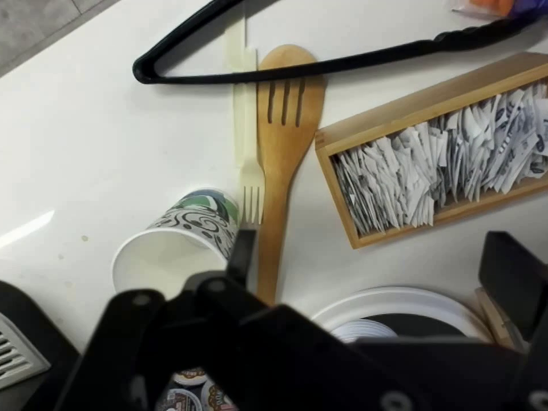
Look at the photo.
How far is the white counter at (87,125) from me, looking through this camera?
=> Estimated at 37.8 centimetres.
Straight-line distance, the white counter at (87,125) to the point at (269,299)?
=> Roughly 23.4 centimetres in a straight line.
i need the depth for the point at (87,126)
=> 37.8 centimetres, roughly.
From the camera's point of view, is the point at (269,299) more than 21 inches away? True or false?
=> false
